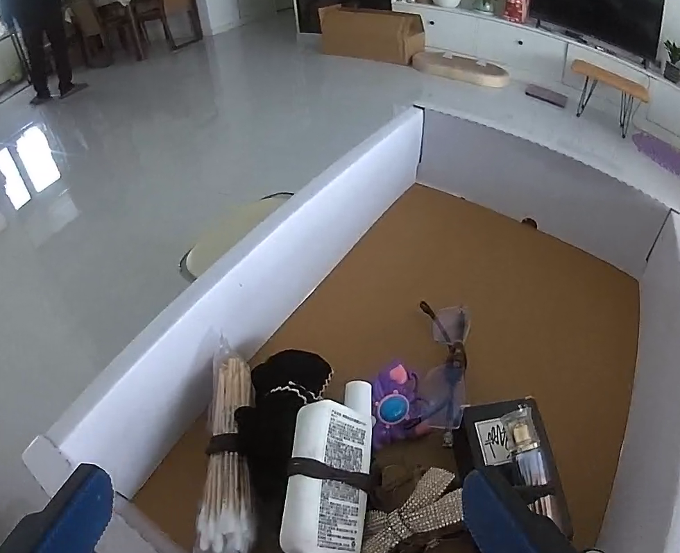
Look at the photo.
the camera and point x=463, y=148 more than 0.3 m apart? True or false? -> True.
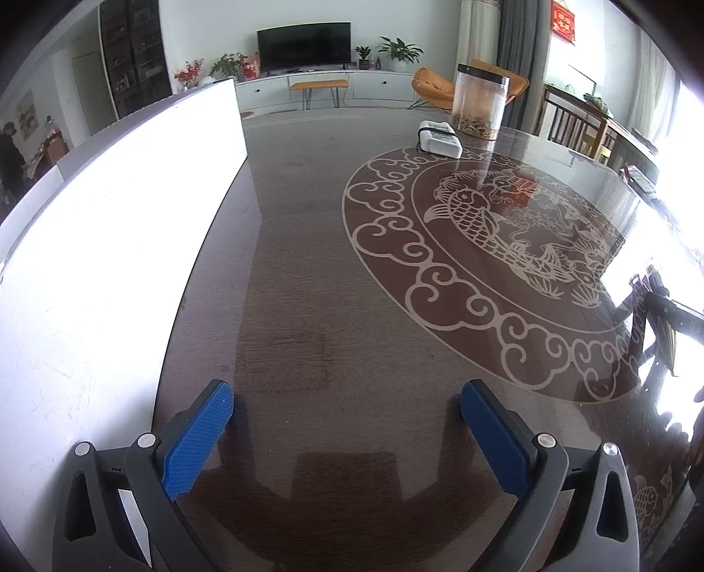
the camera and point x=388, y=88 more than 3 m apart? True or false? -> False.
